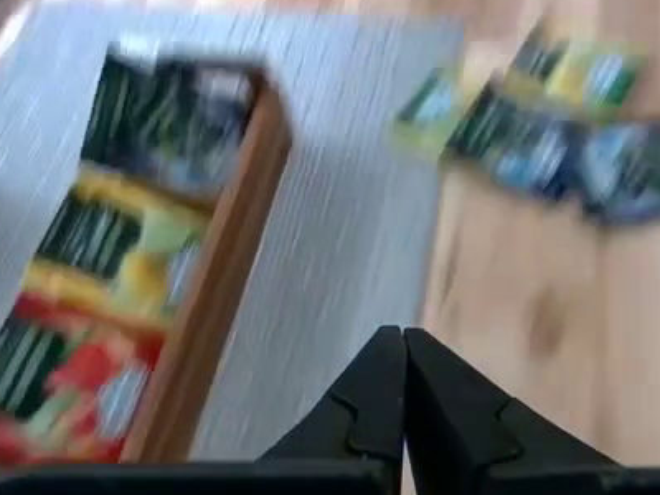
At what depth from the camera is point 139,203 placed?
29.8 centimetres

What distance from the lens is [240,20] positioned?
16.91 inches

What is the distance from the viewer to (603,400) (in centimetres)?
25.5

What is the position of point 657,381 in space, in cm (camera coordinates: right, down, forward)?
(16.4, 6.7, 25.4)

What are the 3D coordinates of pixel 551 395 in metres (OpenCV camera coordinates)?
(0.112, 0.075, 0.261)

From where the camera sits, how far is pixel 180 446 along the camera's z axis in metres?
0.275

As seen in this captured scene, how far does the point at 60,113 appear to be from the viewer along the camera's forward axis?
413mm

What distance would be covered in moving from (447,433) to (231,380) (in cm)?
24.0

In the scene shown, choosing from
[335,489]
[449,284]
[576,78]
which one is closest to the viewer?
[335,489]

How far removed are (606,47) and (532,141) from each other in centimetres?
9.9

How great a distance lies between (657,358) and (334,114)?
0.246 m

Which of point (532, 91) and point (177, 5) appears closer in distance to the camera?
point (532, 91)

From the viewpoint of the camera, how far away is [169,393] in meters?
0.258

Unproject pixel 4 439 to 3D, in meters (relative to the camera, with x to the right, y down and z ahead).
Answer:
(-0.137, 0.081, 0.230)

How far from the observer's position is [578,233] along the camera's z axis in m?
0.299

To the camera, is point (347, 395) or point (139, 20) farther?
point (139, 20)

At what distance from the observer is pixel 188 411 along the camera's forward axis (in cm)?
28.1

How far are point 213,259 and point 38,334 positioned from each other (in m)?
0.085

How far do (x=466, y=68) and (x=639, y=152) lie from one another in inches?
5.01

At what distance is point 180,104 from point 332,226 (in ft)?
0.374

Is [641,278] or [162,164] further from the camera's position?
[162,164]

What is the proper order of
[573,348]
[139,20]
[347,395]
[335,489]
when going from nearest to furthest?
[335,489] → [347,395] → [573,348] → [139,20]

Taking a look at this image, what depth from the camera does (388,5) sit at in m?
0.410
